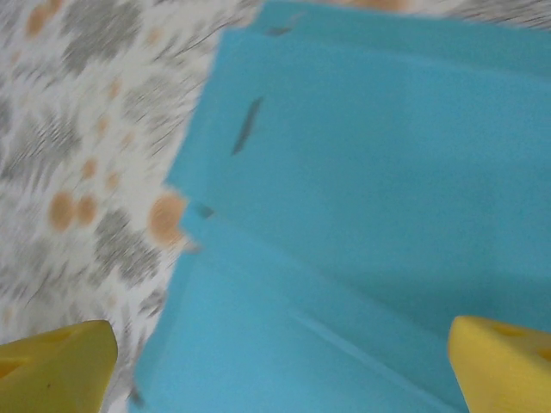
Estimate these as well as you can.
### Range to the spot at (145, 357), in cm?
26.2cm

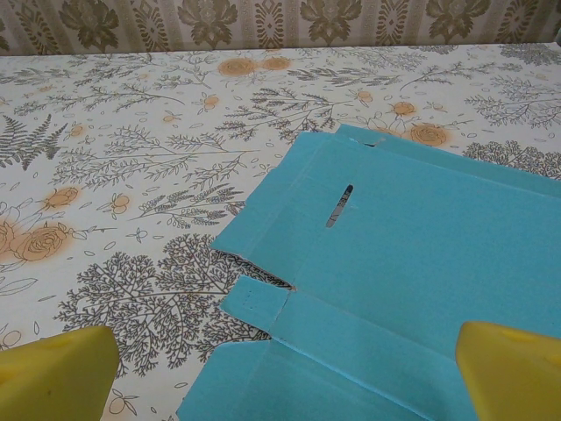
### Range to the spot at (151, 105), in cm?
31.3cm

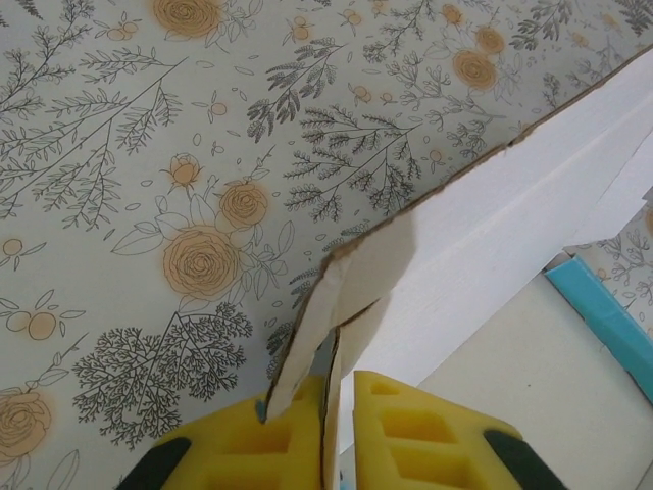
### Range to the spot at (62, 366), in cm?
18.2cm

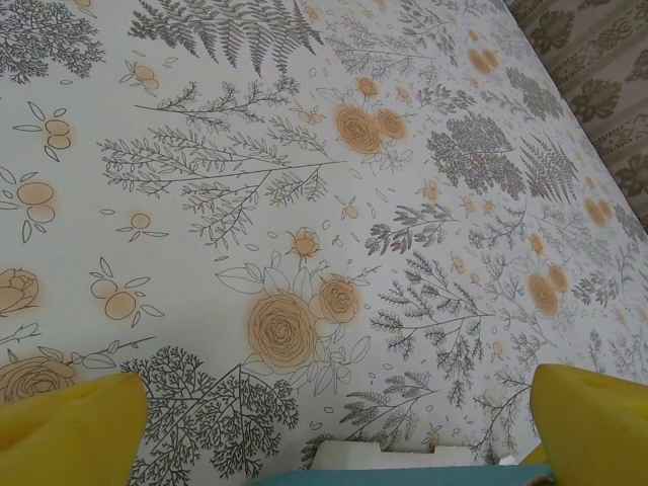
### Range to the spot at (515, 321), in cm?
31.4cm

